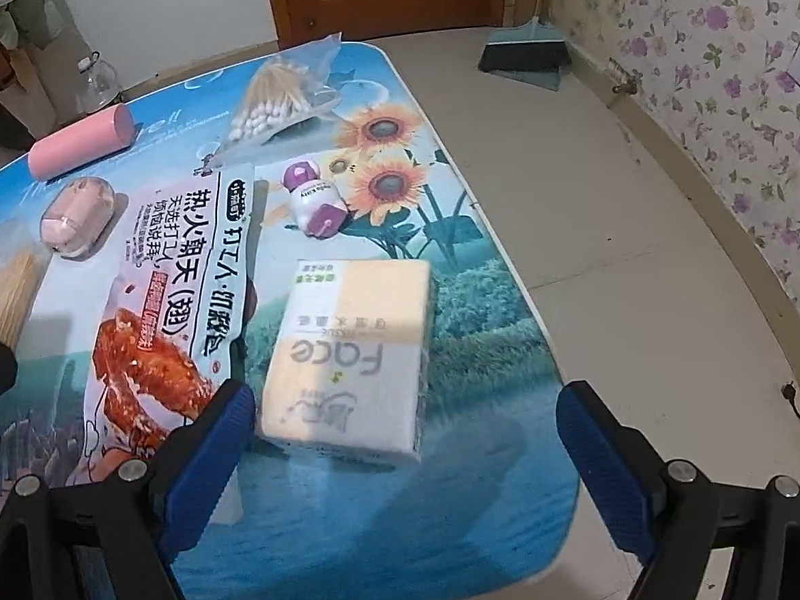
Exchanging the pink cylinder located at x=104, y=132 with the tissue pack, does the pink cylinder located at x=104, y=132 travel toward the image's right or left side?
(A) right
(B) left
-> A
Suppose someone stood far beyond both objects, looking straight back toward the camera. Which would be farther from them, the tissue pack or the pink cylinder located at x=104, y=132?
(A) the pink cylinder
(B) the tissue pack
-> B
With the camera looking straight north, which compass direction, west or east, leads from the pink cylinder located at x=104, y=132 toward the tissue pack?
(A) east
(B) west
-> A
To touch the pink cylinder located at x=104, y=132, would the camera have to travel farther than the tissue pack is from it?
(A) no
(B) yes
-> B
